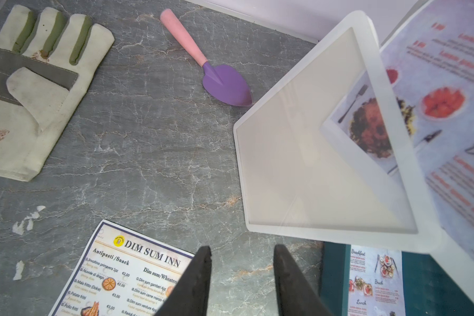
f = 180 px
[request] Figure out the three-component gripper-frame offset to the glove @ x=44, y=57. In mm, please.
[reply] Left: 301mm, up: 91mm, forward: 247mm.
[request] please estimate depth for the white menu holder @ x=307, y=196
In mm, please.
[reply] 181mm.
[request] What lateral offset do the fingertips have to make up to be aligned with the purple trowel @ x=225, y=83? In mm, please.
[reply] Left: 25mm.
[request] Do we move right or left to line up with the white menu holder @ x=307, y=196?
[reply] Right.
[request] Distance the end effector must still advance to draw level with the purple trowel @ x=225, y=83? In mm, please.
[reply] 291mm.
